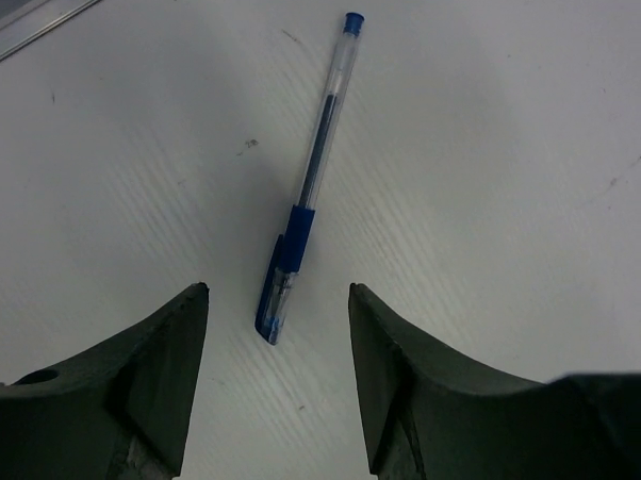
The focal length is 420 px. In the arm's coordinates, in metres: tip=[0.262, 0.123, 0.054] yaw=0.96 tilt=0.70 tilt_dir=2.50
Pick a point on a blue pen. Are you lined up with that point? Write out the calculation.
Blue pen: at (290, 248)
Spot straight below the gripper: (284, 268)
Error right in the picture ≈ 0.002 m
Error up in the picture ≈ 0.010 m
Picture right, in the arm's axes = (cos(yaw), sin(yaw)) = (cos(0.96), sin(0.96)) = (0.574, 0.819)
Picture up, in the arm's axes = (-sin(yaw), cos(yaw)) = (-0.819, 0.574)
Move = error right · picture right + error up · picture up = 0.002 · (0.574, 0.819) + 0.010 · (-0.819, 0.574) = (-0.007, 0.007) m
Goal = tip + move = (0.262, 0.123) + (-0.007, 0.007) = (0.255, 0.130) m
Length of the move = √((-0.007)² + 0.007²) = 0.010 m
Lined up (within 0.02 m)? 0.010 < 0.02, so yes
